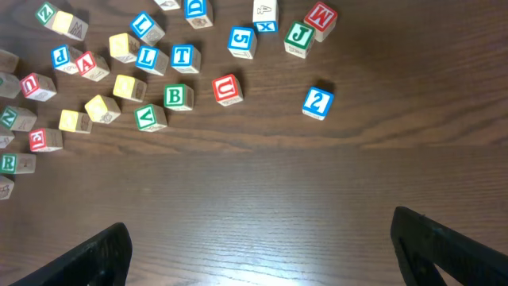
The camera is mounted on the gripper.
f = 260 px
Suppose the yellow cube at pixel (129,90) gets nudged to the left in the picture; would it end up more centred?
No
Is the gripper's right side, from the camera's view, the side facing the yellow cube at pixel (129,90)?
No
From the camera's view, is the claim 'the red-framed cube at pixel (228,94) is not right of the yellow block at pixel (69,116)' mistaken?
Yes
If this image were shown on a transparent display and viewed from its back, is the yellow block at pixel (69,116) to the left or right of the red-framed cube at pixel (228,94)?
Right
